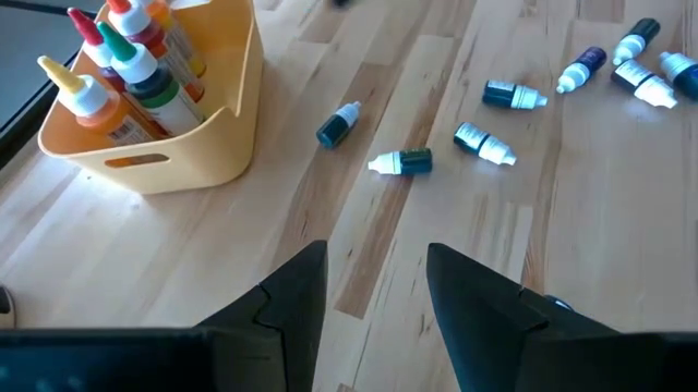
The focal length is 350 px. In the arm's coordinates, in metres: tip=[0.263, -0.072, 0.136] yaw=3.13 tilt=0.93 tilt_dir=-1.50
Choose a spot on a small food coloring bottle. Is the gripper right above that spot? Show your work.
Small food coloring bottle: at (478, 143)
Going straight down, the gripper lands at: (390, 348)
Offset right in the image ≈ 0.075 m
Offset up in the image ≈ 0.141 m
Image right, in the arm's axes = (cos(yaw), sin(yaw)) = (cos(3.13), sin(3.13)) = (-1.000, 0.012)
Image up, in the arm's axes = (-sin(yaw), cos(yaw)) = (-0.012, -1.000)
Move = offset right × image right + offset up × image up = 0.075 × (-1.000, 0.012) + 0.141 × (-0.012, -1.000) = (-0.077, -0.140) m
Goal = tip + move = (0.263, -0.072) + (-0.077, -0.140) = (0.186, -0.212) m
Length of the move = √((-0.077)² + (-0.140)²) = 0.160 m
Lined up (within 0.02 m)? 0.160 ≥ 0.02, so no
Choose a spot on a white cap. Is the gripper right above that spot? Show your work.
White cap: at (136, 69)
Going straight down, the gripper lands at: (390, 348)
Offset right in the image ≈ -0.172 m
Offset up in the image ≈ 0.175 m
Image right, in the arm's axes = (cos(yaw), sin(yaw)) = (cos(3.13), sin(3.13)) = (-1.000, 0.012)
Image up, in the arm's axes = (-sin(yaw), cos(yaw)) = (-0.012, -1.000)
Move = offset right × image right + offset up × image up = -0.172 × (-1.000, 0.012) + 0.175 × (-0.012, -1.000) = (0.170, -0.177) m
Goal = tip + move = (0.263, -0.072) + (0.170, -0.177) = (0.433, -0.249) m
Length of the move = √(0.170² + (-0.177)²) = 0.245 m
Lined up (within 0.02 m)? 0.245 ≥ 0.02, so no
